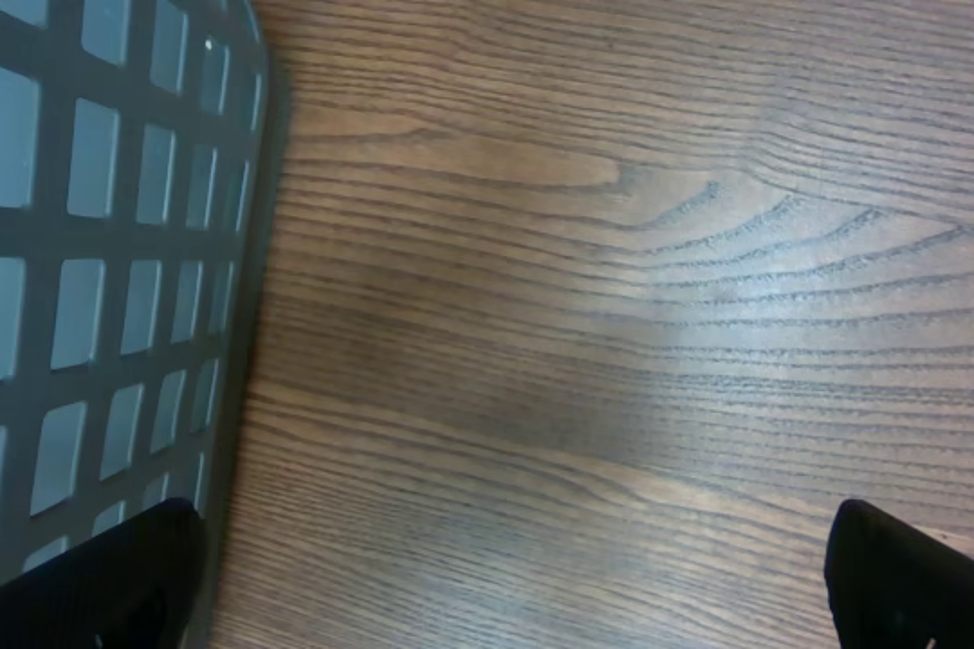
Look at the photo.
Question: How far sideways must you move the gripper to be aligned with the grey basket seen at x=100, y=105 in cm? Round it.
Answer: left: 10 centimetres

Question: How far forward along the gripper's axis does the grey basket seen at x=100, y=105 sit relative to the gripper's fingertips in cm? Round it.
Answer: roughly 7 centimetres

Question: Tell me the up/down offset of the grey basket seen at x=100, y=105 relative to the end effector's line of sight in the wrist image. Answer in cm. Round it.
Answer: up: 6 centimetres

